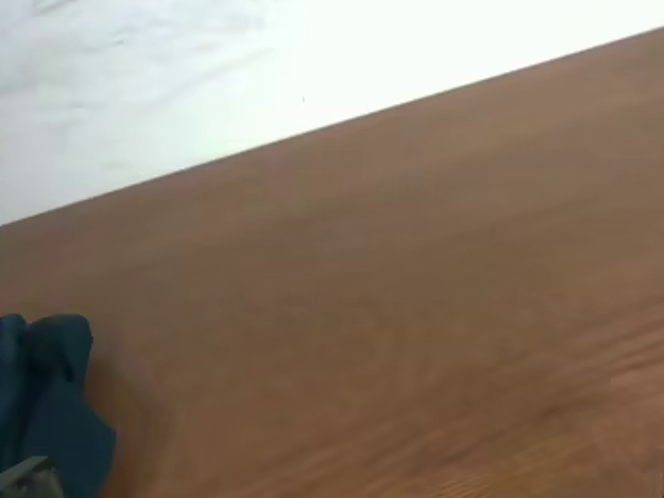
Q: Between the surface at <501, 352> and the surface at <223, 33>, which is further from where the shot was taken?
A: The surface at <223, 33>
Q: Estimate the camera's range to the surface at <27, 390>. Round it. Write numbers in words.
A: Thirty-four centimetres
Q: What is the distance between the camera and the surface at <360, 248>? Round it. Write numbers in words.
A: Forty-four centimetres
Q: Which is the far one, the surface at <575, 33> or the surface at <236, 274>?
A: The surface at <575, 33>
Q: Would you say the surface at <554, 379> lies more than 20 centimetres from where the camera is? Return a boolean.
A: True
